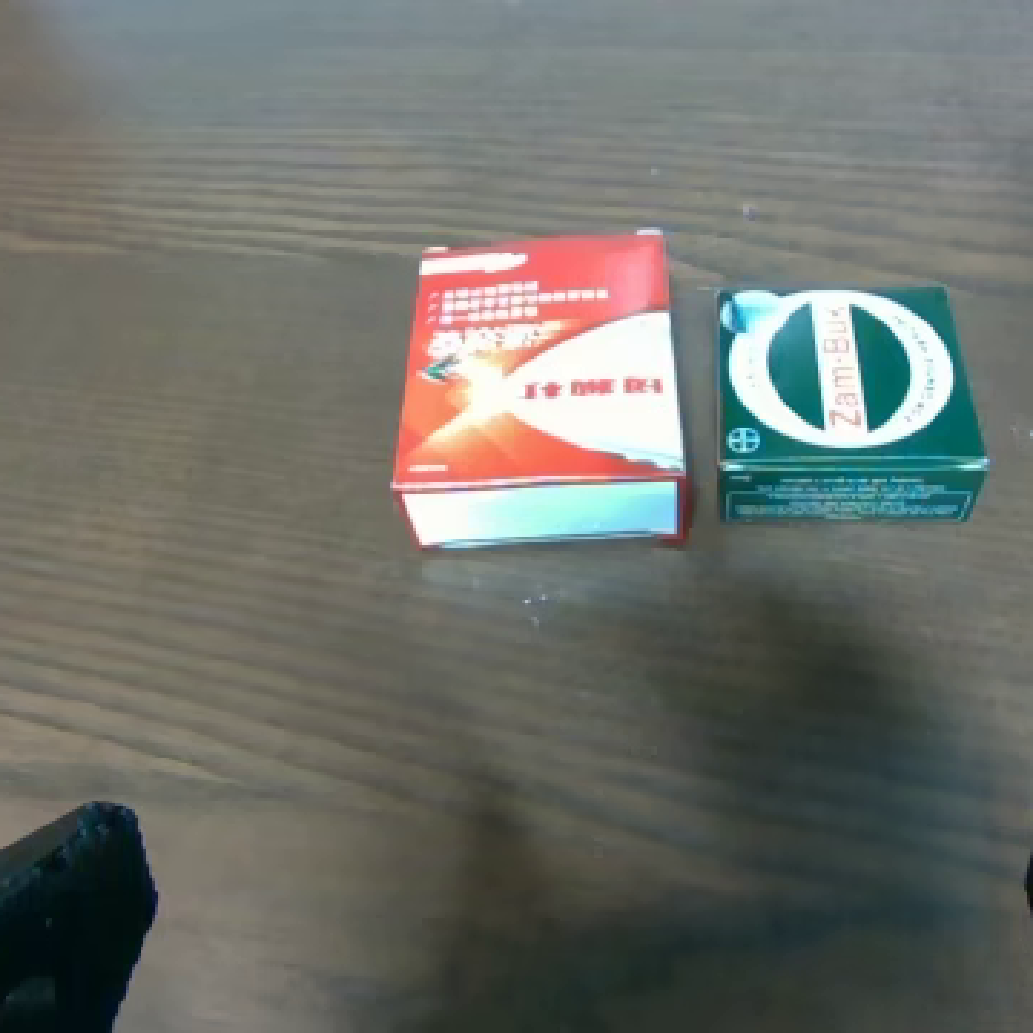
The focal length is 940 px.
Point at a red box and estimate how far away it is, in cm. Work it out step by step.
Position in the image: (538, 460)
Opposite edges: (405, 396), (677, 385)
Span in pixels = √((677 - 405)² + (396 - 385)²) = 272 px
Actual span ≈ 7.0 cm
Depth = focal length · actual span / span in pixels = 940 · 7.0 / 272 = 24.2 cm
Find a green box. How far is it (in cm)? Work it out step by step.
Position in the image: (850, 428)
Opposite edges: (721, 404), (971, 404)
Span in pixels = 971 - 721 = 250 px
Actual span ≈ 6.0 cm
Depth = focal length · actual span / span in pixels = 940 · 6.0 / 250 = 22.6 cm
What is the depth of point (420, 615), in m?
0.238
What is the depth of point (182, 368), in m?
0.299
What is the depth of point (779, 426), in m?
0.229
